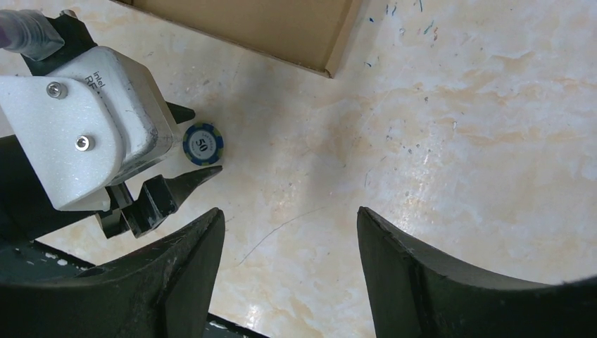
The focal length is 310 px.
How far to the side of the end effector does the blue poker chip lie? Report lengths in meters.

0.084 m left

Determine the axial distance between the fingertips and the box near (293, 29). Report lengths in meters.

0.170 m

how much further forward from the gripper tips to the blue poker chip
Report lengths in meters.

0.123 m

